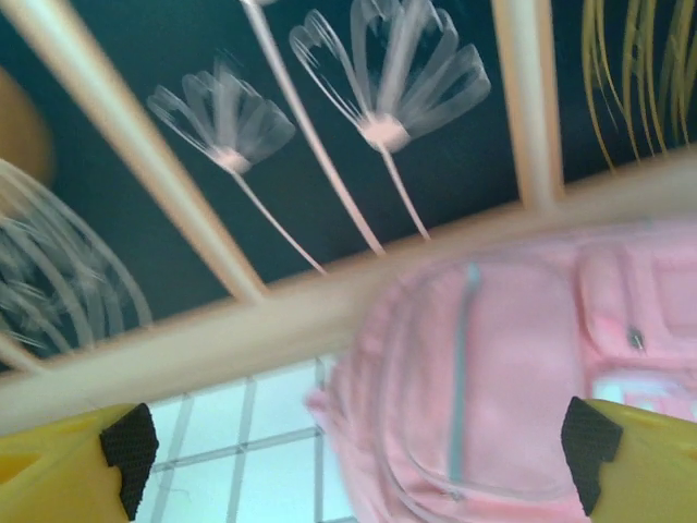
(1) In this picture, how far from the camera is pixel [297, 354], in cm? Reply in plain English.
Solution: The picture puts pixel [297, 354] at a depth of 57.0cm.
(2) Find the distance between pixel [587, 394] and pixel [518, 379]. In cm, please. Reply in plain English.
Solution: As the crow flies, pixel [587, 394] to pixel [518, 379] is 5.2cm.
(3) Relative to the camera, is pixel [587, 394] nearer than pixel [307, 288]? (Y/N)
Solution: Y
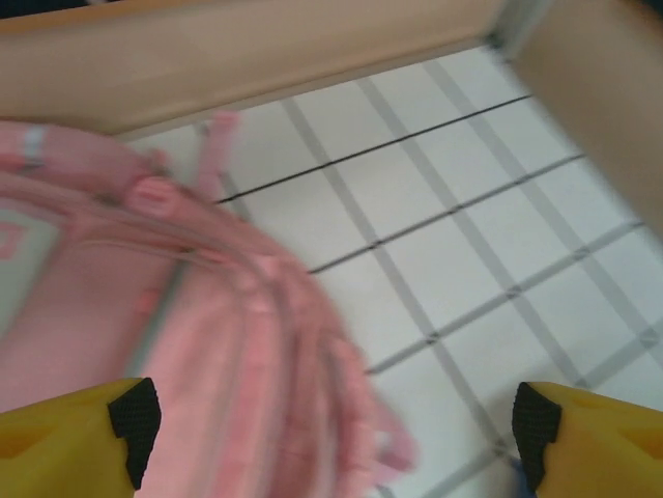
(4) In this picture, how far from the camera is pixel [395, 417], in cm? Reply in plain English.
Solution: The picture puts pixel [395, 417] at a depth of 32.7cm.
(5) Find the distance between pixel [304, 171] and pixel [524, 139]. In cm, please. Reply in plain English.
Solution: As the crow flies, pixel [304, 171] to pixel [524, 139] is 27.3cm.
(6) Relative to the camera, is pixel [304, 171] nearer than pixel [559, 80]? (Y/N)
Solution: Y
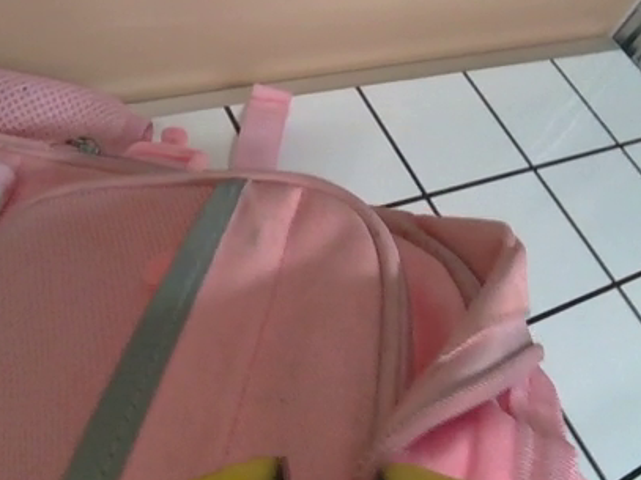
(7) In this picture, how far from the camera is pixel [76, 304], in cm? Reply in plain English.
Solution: The picture puts pixel [76, 304] at a depth of 22.6cm.
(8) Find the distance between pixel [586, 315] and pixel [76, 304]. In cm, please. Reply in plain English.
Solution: As the crow flies, pixel [586, 315] to pixel [76, 304] is 30.6cm.
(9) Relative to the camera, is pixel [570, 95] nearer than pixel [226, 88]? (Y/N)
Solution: N
